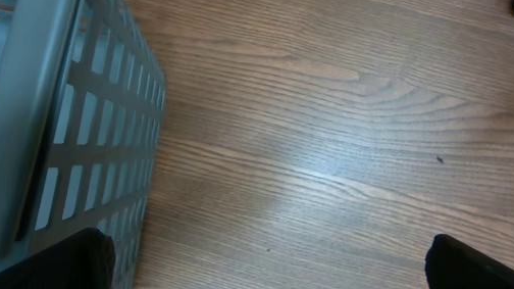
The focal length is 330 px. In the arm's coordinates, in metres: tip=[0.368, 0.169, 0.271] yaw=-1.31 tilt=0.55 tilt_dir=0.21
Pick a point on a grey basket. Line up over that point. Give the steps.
Grey basket: pixel (36, 103)
Going straight down, the gripper lands at: (258, 186)
Offset right in the image ≈ -0.072 m
Offset up in the image ≈ 0.043 m
Image right, in the arm's axes = (cos(yaw), sin(yaw)) = (cos(-1.31), sin(-1.31)) = (0.258, -0.966)
Image up, in the arm's axes = (-sin(yaw), cos(yaw)) = (0.966, 0.258)
Move = offset right · image right + offset up · image up = -0.072 · (0.258, -0.966) + 0.043 · (0.966, 0.258) = (0.023, 0.081) m
Goal = tip + move = (0.368, 0.169) + (0.023, 0.081) = (0.391, 0.250) m
Distance to move = √(0.023² + 0.081²) = 0.084 m
Lined up before moving (within 0.02 m)? 0.084 ≥ 0.02, so no
